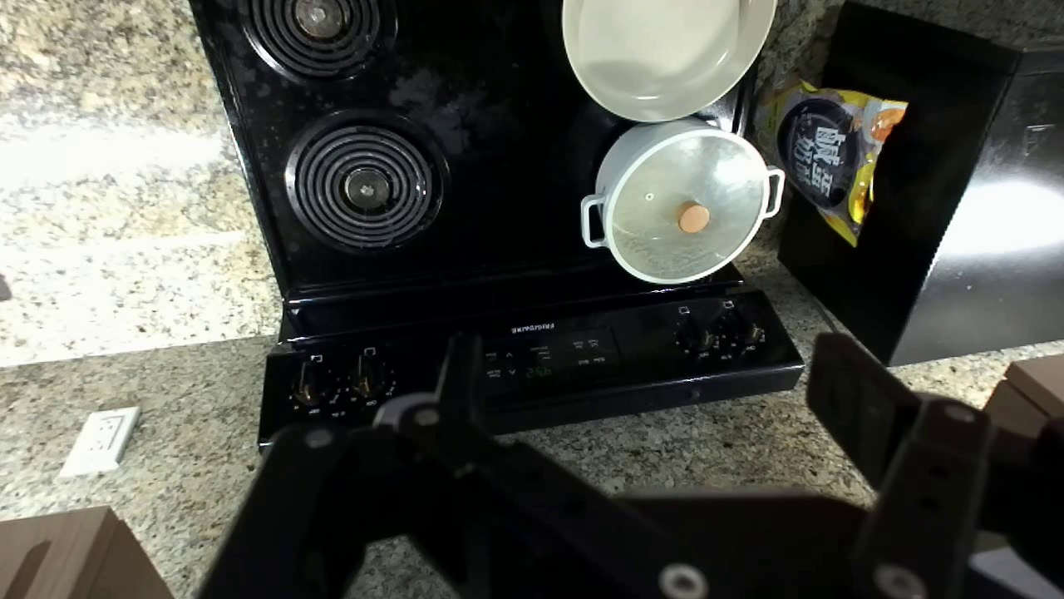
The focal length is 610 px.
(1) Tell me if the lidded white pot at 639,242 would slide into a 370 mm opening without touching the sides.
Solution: yes
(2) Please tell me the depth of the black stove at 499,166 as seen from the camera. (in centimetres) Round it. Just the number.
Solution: 88
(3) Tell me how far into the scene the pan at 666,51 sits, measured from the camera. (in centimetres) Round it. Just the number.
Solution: 82
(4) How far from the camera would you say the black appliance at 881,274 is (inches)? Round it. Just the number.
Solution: 36
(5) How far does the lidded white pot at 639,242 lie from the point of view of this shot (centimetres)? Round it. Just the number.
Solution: 88
